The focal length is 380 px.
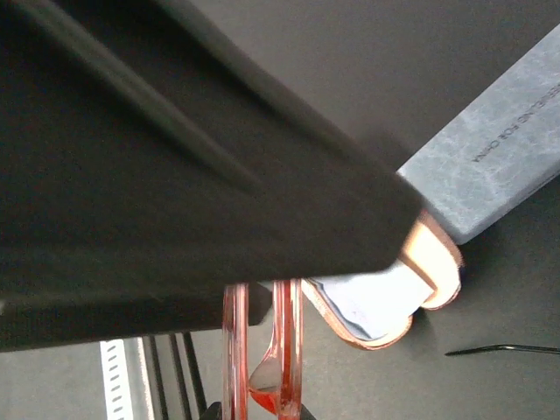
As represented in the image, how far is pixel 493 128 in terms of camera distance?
256 mm

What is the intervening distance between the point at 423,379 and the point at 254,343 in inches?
5.55

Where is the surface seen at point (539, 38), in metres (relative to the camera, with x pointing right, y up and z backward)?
(0.190, 0.126, -0.291)

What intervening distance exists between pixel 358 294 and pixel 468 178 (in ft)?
0.354

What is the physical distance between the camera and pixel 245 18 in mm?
470

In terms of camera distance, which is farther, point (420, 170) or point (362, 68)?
point (362, 68)

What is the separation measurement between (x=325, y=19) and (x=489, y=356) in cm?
34.2

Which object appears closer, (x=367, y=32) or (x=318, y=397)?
(x=318, y=397)

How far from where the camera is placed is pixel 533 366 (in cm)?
23.9

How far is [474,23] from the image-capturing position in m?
0.319

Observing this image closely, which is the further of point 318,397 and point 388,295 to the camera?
point 318,397

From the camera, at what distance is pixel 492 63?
11.91 inches

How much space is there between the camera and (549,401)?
23.1 centimetres

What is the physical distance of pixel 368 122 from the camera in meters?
0.342

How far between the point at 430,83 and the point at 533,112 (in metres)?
0.094

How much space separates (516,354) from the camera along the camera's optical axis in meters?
0.245

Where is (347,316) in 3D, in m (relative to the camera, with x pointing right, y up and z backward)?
(0.047, -0.074, -0.269)

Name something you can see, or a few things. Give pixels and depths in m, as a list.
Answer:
- light blue cloth (374, 297): 0.276 m
- open blue-grey case (514, 123): 0.250 m
